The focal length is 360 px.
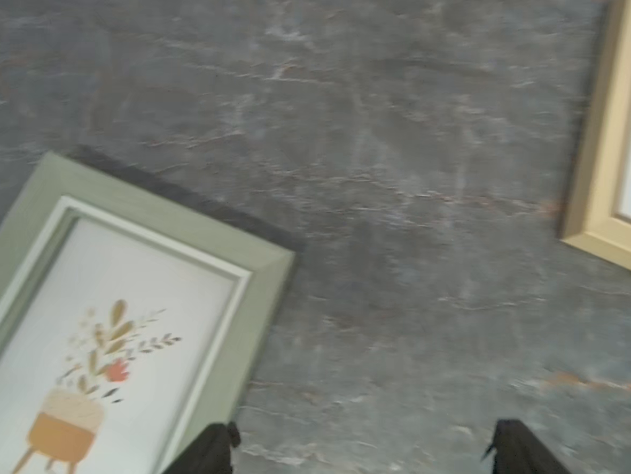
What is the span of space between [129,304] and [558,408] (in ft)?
0.82

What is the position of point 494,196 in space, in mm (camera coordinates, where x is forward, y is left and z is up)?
(225, -118, 25)

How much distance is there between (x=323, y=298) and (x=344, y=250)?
0.03 meters

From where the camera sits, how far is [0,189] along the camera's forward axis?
8.86 inches

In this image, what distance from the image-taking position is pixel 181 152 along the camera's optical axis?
229mm

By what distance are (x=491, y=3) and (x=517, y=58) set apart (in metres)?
0.04

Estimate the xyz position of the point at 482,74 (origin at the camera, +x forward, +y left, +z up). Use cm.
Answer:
(24.0, -11.7, 10.6)

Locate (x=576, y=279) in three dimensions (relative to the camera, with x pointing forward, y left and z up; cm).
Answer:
(21.3, -16.7, -2.6)

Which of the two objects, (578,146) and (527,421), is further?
(578,146)

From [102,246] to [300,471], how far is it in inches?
6.18

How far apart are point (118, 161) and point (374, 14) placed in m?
0.19

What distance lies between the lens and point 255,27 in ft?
0.81

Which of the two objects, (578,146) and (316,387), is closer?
(316,387)

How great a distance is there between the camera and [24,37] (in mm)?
244

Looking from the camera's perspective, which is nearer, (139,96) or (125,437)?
(125,437)

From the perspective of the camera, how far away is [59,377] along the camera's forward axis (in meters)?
0.20

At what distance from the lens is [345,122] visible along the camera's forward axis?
23.3 centimetres

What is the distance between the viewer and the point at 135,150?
0.23 m

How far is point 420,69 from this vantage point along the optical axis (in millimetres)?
241

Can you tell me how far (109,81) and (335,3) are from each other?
0.15 m

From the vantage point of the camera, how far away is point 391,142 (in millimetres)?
230
